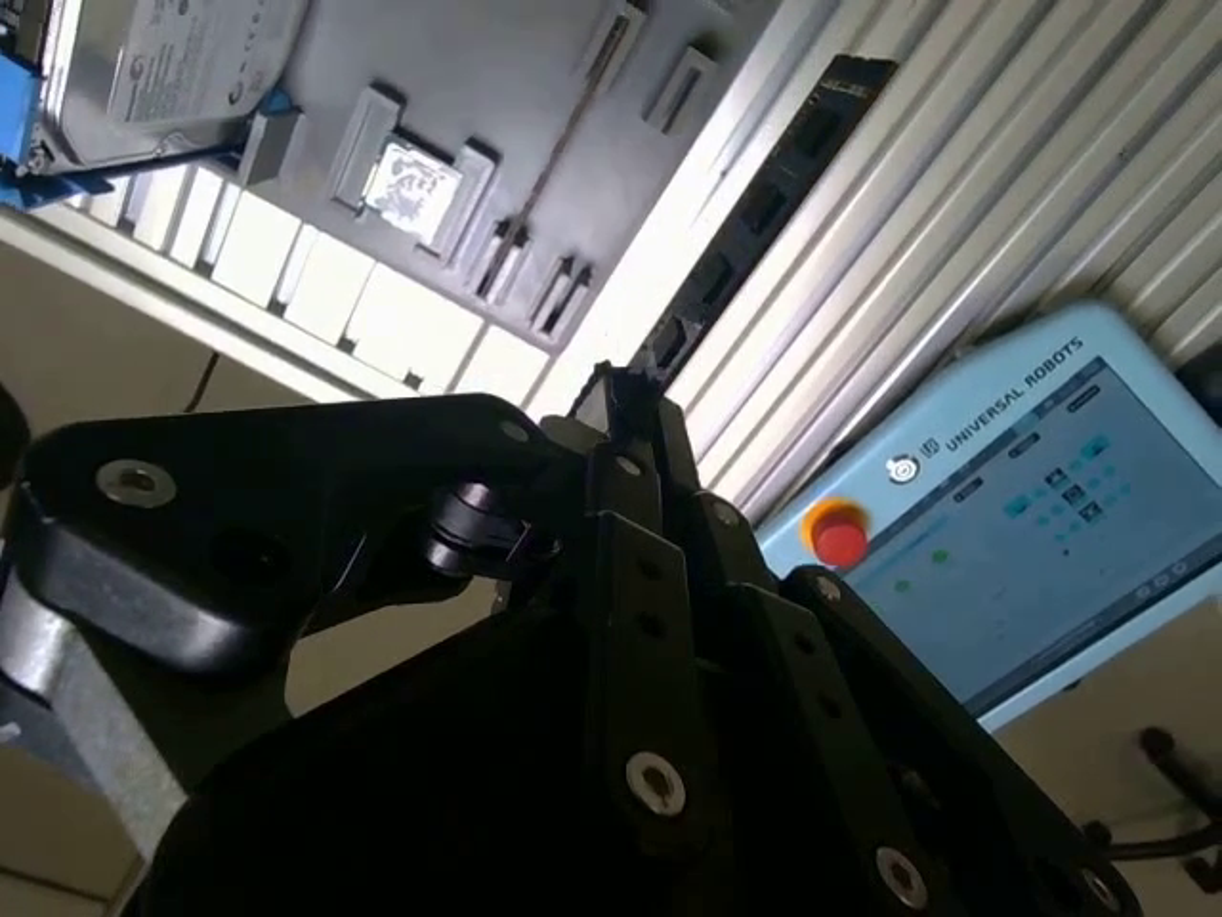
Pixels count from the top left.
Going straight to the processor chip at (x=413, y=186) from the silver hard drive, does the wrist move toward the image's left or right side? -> Right.
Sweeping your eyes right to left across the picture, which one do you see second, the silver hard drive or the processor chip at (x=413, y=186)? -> The silver hard drive.
